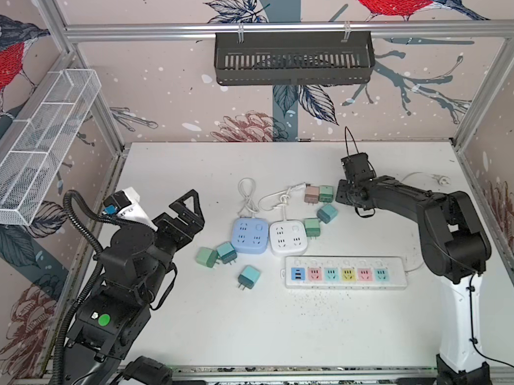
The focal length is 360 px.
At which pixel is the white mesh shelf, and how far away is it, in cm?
(38, 146), 80.4 cm
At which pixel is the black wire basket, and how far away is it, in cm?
(240, 59), 95.4 cm
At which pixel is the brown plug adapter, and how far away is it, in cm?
(312, 193), 107.7 cm
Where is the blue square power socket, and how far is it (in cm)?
(250, 235), 97.0 cm
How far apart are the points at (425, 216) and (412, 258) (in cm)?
41.0
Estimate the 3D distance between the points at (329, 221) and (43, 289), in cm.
75.9
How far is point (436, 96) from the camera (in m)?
1.141
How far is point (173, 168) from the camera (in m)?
1.164
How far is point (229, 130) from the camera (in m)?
1.242
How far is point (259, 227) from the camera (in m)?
0.984
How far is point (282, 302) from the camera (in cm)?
89.3
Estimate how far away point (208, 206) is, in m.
1.081
